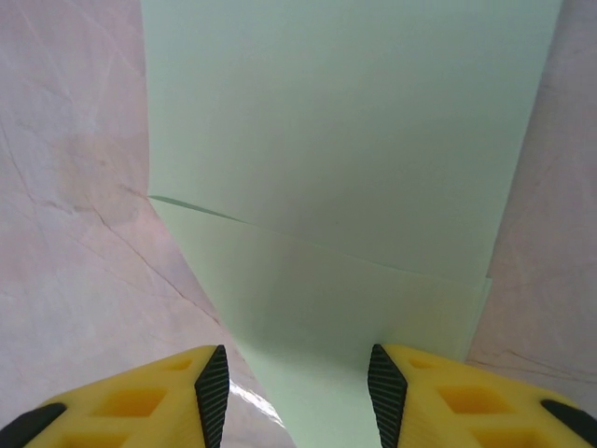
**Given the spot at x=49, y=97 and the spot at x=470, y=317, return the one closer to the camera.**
The spot at x=470, y=317

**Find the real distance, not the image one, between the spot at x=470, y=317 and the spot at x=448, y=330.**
Roughly 0.6cm

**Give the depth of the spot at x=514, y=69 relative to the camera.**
Roughly 6.8cm

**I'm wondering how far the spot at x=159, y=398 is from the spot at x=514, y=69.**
Roughly 9.1cm

